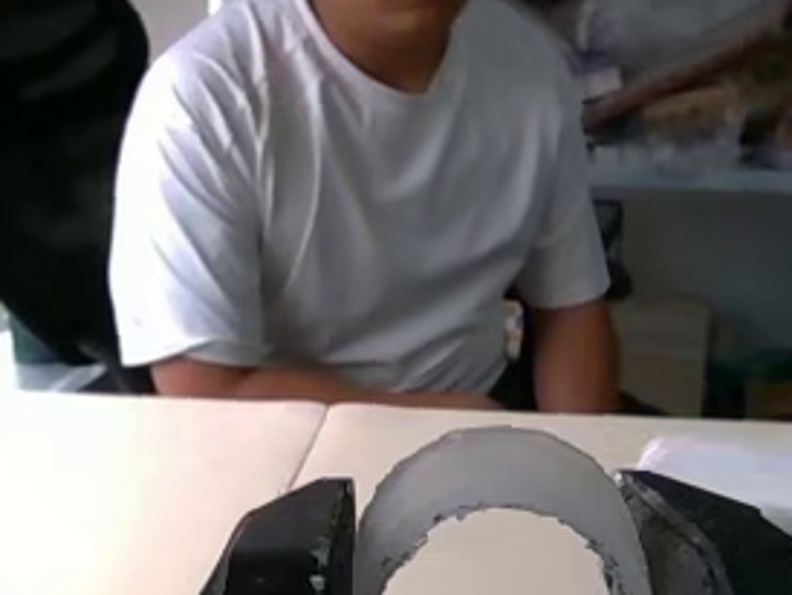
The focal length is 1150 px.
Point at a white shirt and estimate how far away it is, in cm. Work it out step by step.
Location: (325, 218)
Endpoints: (122, 160), (588, 204)
Size in pixels = √((588 - 122)² + (204 - 160)²) = 468 px
Real size ≈ 41.2 cm
Depth = focal length × real size / size in pixels = 1150 × 41.2 / 468 = 101.2 cm
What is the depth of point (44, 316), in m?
1.139
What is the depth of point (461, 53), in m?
0.947
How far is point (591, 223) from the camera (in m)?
1.044
